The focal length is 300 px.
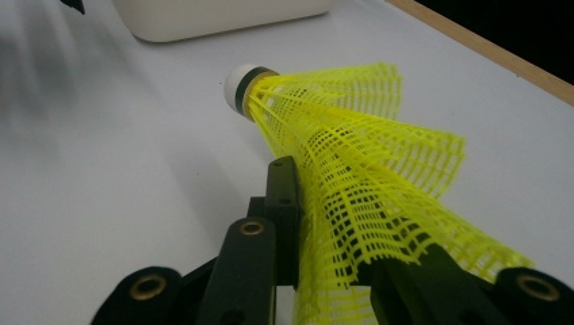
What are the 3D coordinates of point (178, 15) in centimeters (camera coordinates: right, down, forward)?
(-9.8, -13.2, 26.4)

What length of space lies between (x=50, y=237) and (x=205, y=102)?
0.445 ft

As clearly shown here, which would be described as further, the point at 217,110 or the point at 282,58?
the point at 282,58

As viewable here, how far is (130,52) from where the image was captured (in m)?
0.27

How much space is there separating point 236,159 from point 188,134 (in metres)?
0.04

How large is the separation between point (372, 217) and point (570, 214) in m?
0.23

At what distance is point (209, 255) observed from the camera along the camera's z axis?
0.16 meters

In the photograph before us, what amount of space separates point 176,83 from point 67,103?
0.08m

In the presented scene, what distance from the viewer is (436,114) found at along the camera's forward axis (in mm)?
263

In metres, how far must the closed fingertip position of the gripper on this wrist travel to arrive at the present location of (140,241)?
0.11

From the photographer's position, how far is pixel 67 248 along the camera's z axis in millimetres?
155

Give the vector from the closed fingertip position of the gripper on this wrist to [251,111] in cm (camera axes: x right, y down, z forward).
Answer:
(-2.4, -2.9, 1.8)

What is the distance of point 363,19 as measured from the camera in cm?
36.9

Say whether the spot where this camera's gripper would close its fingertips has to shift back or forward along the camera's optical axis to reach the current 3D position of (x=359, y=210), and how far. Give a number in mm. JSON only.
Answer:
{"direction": "back", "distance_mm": 40}

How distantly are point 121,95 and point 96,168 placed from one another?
0.07 m

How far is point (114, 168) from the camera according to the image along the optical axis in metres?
0.19

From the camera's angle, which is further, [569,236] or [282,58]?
[282,58]

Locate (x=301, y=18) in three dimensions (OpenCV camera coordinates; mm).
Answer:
(18, -172, 350)

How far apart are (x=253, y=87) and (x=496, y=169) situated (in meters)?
0.21

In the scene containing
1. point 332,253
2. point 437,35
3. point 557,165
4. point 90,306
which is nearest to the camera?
point 332,253

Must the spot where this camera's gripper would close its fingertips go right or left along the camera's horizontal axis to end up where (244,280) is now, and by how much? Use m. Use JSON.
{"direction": "left", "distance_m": 0.017}

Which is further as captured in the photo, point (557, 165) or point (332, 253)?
point (557, 165)

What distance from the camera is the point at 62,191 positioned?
17.5 cm

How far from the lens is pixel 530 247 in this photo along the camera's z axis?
0.19 metres

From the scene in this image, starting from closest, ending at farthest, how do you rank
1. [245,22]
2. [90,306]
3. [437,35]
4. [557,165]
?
[90,306] < [557,165] < [245,22] < [437,35]

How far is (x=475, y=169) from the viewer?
0.22m

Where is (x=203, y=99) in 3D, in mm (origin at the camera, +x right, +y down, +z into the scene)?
(-68, -52, 241)
